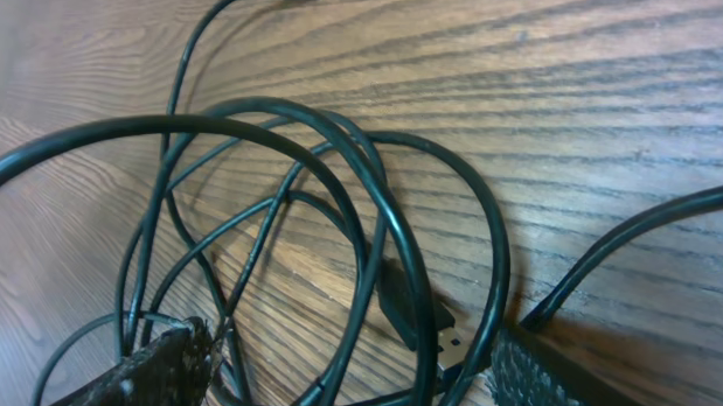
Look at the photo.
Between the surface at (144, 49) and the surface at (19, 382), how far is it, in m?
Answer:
approximately 0.320 metres
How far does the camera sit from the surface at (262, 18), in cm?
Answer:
approximately 22.9 centimetres
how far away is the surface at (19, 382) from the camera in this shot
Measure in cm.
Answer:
approximately 34.0 centimetres
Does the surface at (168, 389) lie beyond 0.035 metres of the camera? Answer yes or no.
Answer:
yes
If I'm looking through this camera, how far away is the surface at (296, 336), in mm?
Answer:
approximately 168 millimetres
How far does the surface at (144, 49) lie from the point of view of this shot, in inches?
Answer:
approximately 12.6 inches
